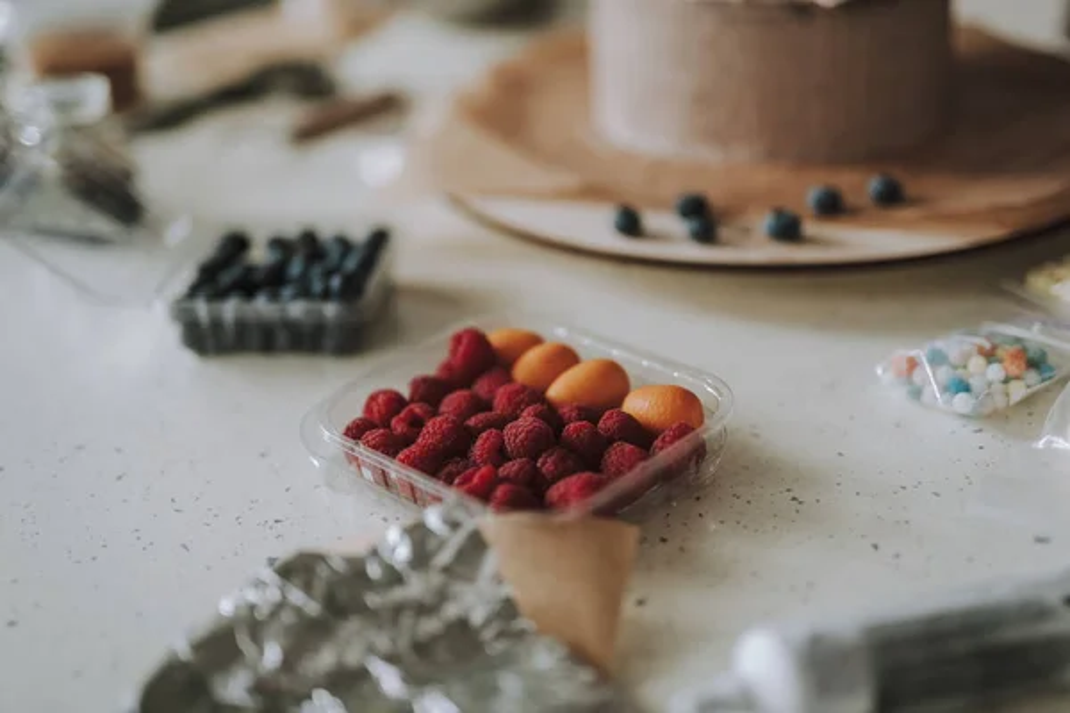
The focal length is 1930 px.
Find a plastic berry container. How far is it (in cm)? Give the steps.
Pixel: (430, 491)
Edges: (302, 426), (726, 426)
Span in pixels = 726 - 302 = 424 px
True span: about 15.6 cm
Distance = focal length * true span / span in pixels = 1930 * 15.6 / 424 = 71.0 cm
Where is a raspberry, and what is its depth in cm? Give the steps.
Pixel: (575, 489)
Edges: (546, 501), (609, 478)
Span in pixels = sqrt((609 - 546)^2 + (501 - 478)^2) = 67 px
True span: about 2.3 cm
Distance = focal length * true span / span in pixels = 1930 * 2.3 / 67 = 66.3 cm
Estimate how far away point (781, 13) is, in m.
0.862
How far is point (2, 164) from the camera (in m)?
0.933
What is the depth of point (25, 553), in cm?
68.5
